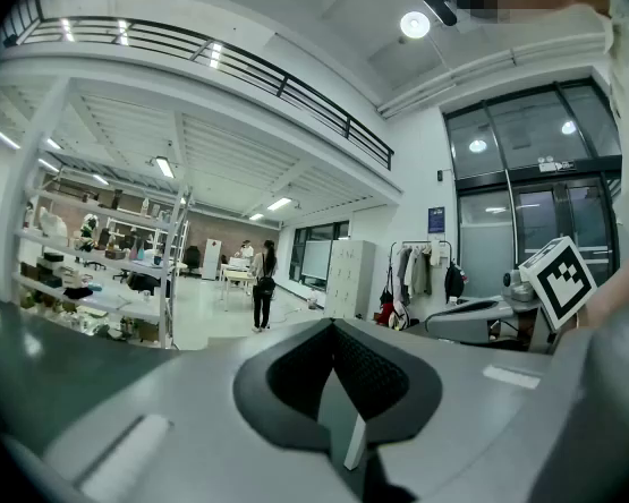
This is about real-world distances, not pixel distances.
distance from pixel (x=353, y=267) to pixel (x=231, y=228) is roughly 5.13 m
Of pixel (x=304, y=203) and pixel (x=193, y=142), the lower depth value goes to pixel (x=193, y=142).
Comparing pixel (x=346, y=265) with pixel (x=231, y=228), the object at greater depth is pixel (x=231, y=228).
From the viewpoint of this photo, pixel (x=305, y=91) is 2.11 m away.
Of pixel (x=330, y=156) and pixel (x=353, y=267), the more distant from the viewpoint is pixel (x=353, y=267).
